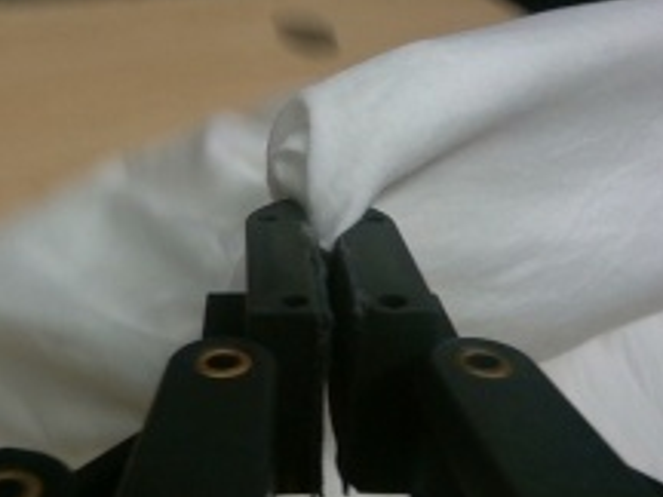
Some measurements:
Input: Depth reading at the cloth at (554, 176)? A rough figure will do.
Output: 147 mm.
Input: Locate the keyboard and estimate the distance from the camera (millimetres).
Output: Not found.
